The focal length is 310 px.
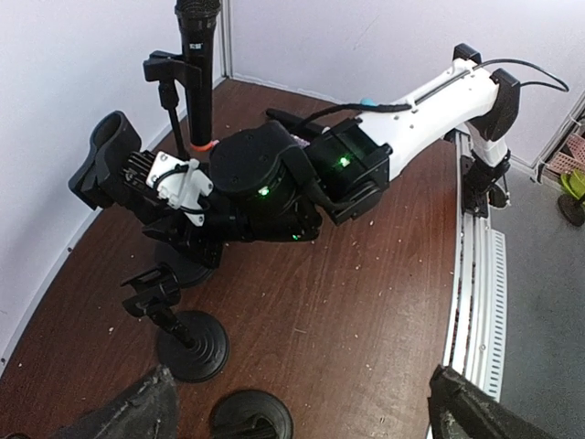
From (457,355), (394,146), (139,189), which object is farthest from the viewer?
(457,355)

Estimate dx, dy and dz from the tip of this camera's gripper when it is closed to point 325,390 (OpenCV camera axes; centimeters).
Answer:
(3.5, 18.2, 31.5)

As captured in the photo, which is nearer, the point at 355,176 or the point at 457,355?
the point at 355,176

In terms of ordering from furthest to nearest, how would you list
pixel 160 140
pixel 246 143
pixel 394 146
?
pixel 160 140
pixel 394 146
pixel 246 143

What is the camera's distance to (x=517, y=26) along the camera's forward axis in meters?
0.484

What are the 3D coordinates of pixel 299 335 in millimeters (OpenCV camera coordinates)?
(-3, 162, 453)

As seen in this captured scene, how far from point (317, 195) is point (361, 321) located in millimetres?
286

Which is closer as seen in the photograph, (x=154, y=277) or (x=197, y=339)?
(x=154, y=277)

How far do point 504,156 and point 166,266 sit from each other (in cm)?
63.2

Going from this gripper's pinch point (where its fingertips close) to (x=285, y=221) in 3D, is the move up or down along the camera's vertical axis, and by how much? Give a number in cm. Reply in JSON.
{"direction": "up", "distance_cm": 5.9}

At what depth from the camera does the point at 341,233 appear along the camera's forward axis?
564 mm

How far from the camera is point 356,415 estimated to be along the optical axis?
0.388 m

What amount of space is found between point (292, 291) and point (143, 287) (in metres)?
0.279

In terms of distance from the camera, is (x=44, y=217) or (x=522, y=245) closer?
(x=44, y=217)

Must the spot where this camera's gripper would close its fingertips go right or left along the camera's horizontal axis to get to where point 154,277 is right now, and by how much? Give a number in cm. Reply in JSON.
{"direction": "left", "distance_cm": 13.4}

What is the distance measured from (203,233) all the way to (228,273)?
0.681 ft

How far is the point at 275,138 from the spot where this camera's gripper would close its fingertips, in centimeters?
17.9

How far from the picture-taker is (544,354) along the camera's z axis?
1.447 feet

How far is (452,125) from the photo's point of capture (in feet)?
0.991

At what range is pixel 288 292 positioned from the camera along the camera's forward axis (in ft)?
1.615

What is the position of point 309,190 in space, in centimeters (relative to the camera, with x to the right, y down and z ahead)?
(0.7, -3.2, 25.8)

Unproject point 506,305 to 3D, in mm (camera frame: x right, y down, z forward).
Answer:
(403, 151, 499)

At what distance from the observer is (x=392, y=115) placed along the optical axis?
28.7 centimetres

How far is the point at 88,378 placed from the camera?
37.0cm

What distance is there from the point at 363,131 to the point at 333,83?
622 millimetres

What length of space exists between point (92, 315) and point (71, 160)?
291 mm

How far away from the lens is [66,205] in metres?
0.482
